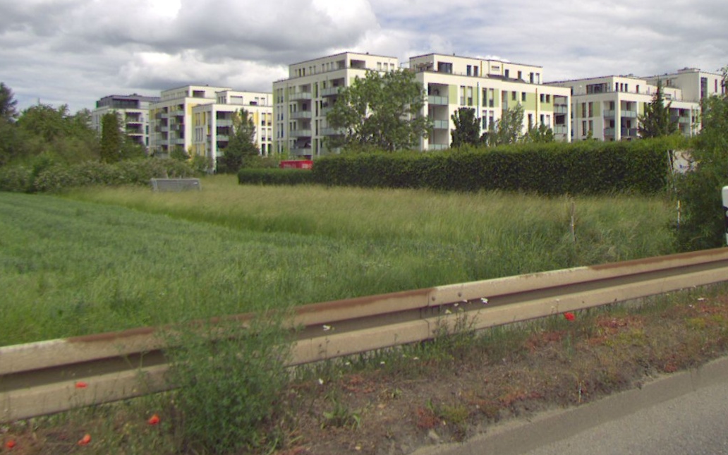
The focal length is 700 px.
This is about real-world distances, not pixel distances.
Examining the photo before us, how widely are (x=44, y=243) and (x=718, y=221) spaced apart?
18.4 metres

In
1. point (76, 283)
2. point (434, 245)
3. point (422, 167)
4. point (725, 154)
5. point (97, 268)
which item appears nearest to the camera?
point (725, 154)

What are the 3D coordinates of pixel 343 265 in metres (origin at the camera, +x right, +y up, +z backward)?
(-0.39, -0.71, -13.96)

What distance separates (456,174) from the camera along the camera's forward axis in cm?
4907

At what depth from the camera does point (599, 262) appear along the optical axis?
15450 mm

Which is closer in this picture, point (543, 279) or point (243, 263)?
point (543, 279)

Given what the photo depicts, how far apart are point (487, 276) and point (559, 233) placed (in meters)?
3.30

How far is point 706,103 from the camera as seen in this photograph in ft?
27.6

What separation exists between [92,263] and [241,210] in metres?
15.5

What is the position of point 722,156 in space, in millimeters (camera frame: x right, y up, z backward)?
(3972, 748, -7537)

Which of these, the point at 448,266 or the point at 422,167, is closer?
the point at 448,266

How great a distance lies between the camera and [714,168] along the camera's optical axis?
7240 millimetres

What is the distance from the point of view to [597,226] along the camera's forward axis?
16.5m

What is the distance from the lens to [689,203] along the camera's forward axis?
7.60 metres

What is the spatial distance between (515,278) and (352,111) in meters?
50.9

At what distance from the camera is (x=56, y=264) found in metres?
16.5

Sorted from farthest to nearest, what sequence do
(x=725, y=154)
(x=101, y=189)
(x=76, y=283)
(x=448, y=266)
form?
(x=101, y=189) > (x=448, y=266) > (x=76, y=283) > (x=725, y=154)

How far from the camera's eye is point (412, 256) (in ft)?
51.0

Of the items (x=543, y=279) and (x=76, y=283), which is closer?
(x=76, y=283)

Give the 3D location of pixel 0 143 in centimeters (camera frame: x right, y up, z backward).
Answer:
(-3999, 905, -7897)

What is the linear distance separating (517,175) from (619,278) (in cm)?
3043

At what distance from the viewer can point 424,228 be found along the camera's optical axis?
19.6 metres

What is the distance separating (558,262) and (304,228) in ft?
38.2
